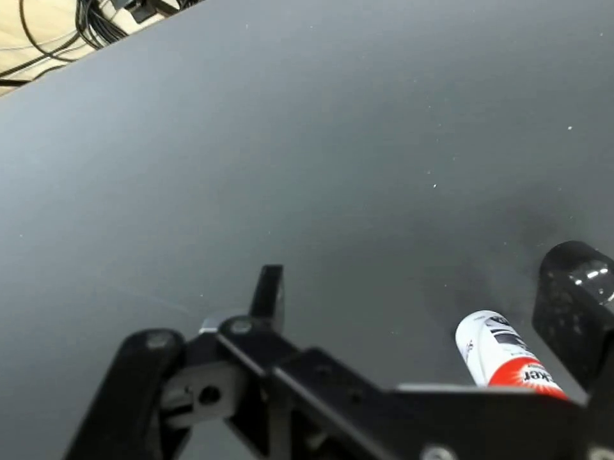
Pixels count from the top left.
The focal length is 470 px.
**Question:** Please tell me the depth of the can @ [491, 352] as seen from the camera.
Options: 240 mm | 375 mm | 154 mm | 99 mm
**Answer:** 375 mm

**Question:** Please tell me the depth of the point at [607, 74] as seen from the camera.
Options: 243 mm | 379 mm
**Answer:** 379 mm

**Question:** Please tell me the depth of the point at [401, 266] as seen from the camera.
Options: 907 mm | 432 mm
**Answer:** 432 mm

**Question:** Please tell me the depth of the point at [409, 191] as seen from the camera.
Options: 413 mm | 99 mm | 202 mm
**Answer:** 413 mm

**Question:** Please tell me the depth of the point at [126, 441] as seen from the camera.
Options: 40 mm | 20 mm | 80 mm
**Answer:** 80 mm

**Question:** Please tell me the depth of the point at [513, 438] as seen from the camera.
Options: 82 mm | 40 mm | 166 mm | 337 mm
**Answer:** 82 mm

